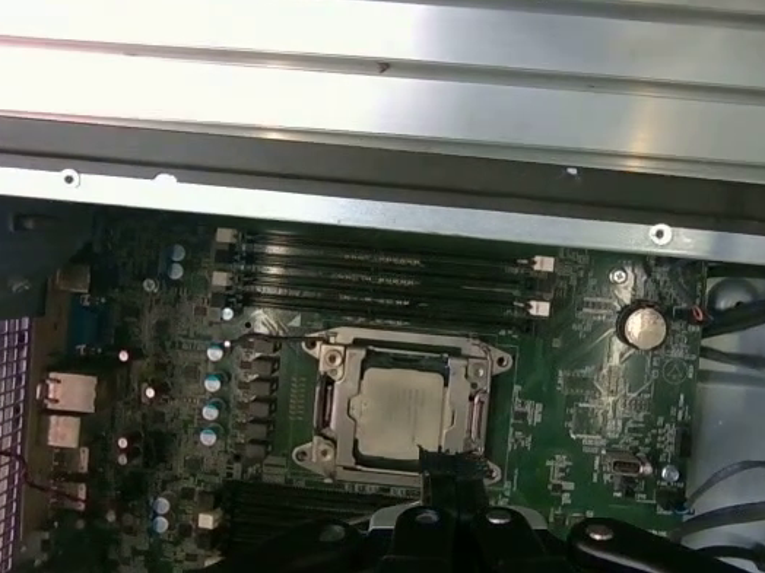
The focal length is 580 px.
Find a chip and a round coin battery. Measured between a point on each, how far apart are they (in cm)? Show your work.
Chip: at (402, 416), depth: about 28.0 cm
Round coin battery: at (641, 325), depth: about 27.9 cm
Difference across the image: about 12.4 cm
Depth difference = 28.0 - 27.9 = 0.1 cm
Straight-line distance = sqrt(difference across the image^2 + depth difference^2) = sqrt(12.4^2 + 0.1^2) = 12.4 cm
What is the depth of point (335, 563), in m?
0.102
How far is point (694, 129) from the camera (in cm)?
30.6
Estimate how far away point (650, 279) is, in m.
0.285
